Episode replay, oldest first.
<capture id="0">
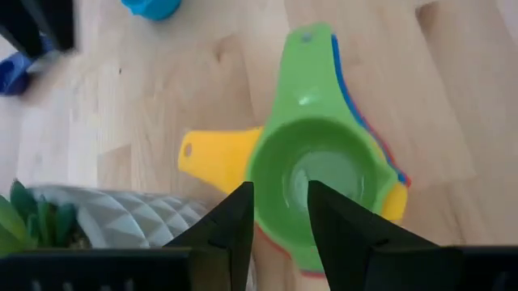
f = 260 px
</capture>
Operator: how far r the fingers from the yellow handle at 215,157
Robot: approx. 2.7 in
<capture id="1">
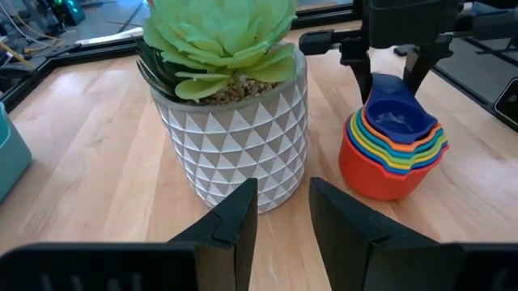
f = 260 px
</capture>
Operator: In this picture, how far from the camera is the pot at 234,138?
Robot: approx. 7.3 in
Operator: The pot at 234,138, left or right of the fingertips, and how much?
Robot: 1.1 in left
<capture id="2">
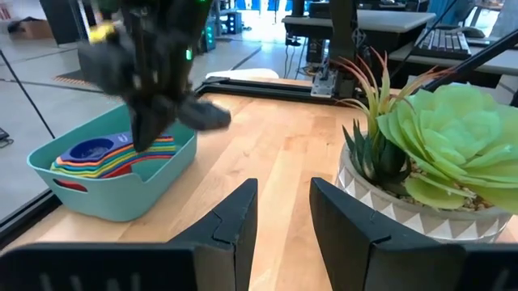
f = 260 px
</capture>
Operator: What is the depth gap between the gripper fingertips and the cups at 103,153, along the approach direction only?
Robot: approx. 7.7 in
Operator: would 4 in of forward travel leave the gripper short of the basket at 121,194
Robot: yep
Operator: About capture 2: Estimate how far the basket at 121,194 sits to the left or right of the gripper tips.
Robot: 6.5 in left
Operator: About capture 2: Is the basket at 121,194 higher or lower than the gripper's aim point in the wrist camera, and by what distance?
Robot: 3.5 in down
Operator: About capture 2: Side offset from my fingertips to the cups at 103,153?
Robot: 7.9 in left
